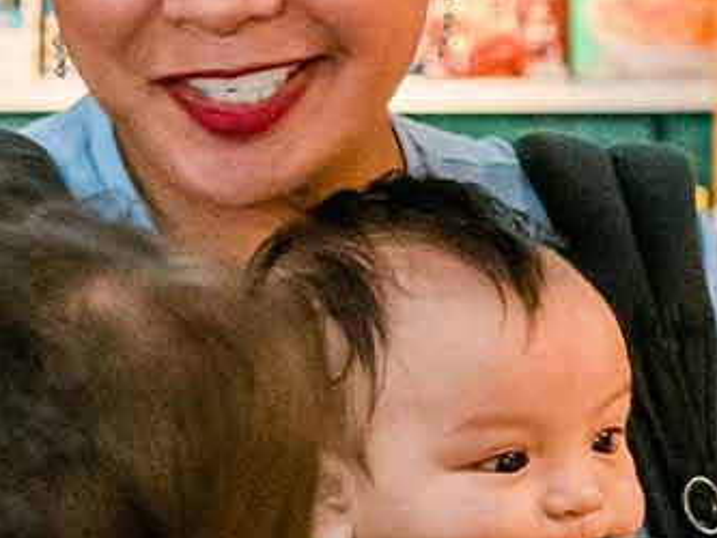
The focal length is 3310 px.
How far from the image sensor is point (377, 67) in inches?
59.7

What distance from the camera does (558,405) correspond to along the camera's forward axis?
150cm

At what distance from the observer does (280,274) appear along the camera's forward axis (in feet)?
4.85

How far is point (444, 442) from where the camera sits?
1488 millimetres

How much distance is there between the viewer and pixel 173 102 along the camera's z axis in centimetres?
151

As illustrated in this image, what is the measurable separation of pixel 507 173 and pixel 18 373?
0.68 meters

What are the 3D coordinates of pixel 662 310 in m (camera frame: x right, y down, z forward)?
(0.14, 0.02, 1.59)

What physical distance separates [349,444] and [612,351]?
0.56ft

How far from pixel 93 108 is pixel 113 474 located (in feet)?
2.00

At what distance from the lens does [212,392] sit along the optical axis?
103cm

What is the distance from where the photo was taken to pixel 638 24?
492 cm

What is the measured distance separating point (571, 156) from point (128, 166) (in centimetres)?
21

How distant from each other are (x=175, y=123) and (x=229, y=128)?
0.08ft

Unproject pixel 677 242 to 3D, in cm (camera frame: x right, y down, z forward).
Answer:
(15, -1, 161)

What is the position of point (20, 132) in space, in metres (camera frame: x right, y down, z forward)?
(-0.16, -0.07, 1.62)

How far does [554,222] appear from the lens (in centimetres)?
161

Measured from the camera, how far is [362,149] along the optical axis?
5.11 feet
